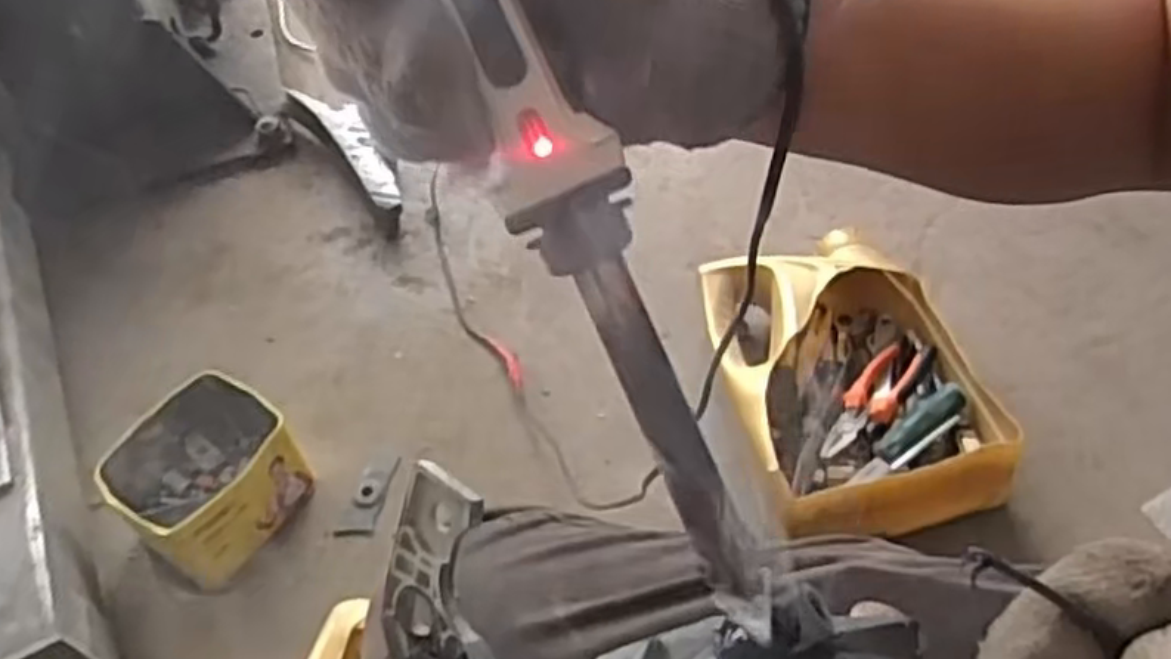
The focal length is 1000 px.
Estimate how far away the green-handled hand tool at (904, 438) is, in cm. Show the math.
Opposite edges: (861, 481), (961, 389)
True size parallel to the image plane ≈ 11.8 cm
Size in pixels = √((961 - 861)² + (481 - 389)²) = 136 px
Depth = focal length · true size / size in pixels = 1000 · 11.8 / 136 = 86.8 cm
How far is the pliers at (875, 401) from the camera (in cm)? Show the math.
Opposite edges: (917, 346), (829, 460)
True size parallel to the image plane ≈ 12.8 cm
Size in pixels = √((917 - 829)² + (460 - 346)²) = 144 px
Depth = focal length · true size / size in pixels = 1000 · 12.8 / 144 = 88.9 cm
